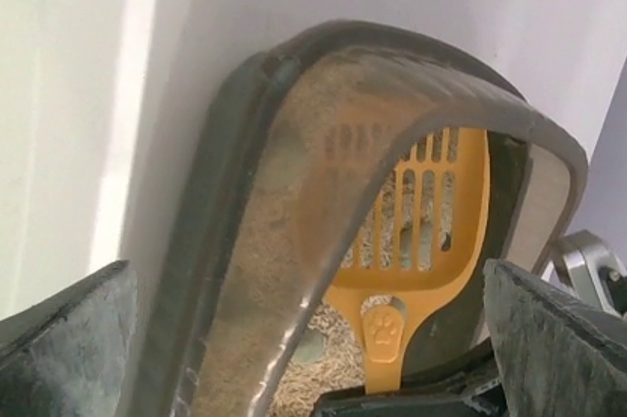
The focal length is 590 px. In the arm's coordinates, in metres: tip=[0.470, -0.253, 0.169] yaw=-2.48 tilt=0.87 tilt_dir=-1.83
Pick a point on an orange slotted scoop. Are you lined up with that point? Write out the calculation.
Orange slotted scoop: pixel (415, 250)
Spot straight below the gripper: (73, 149)
Offset right in the image ≈ 0.149 m
Offset up in the image ≈ -0.077 m
Image right, in the arm's axes = (cos(yaw), sin(yaw)) = (cos(-2.48), sin(-2.48)) = (-0.789, -0.614)
Image up, in the arm's axes = (-sin(yaw), cos(yaw)) = (0.614, -0.789)
Move = offset right × image right + offset up × image up = 0.149 × (-0.789, -0.614) + (-0.077) × (0.614, -0.789) = (-0.165, -0.031) m
Target = tip + move = (0.470, -0.253) + (-0.165, -0.031) = (0.305, -0.284) m
Distance to move = √((-0.165)² + (-0.031)²) = 0.168 m
Lined up (within 0.02 m)? 0.168 ≥ 0.02, so no
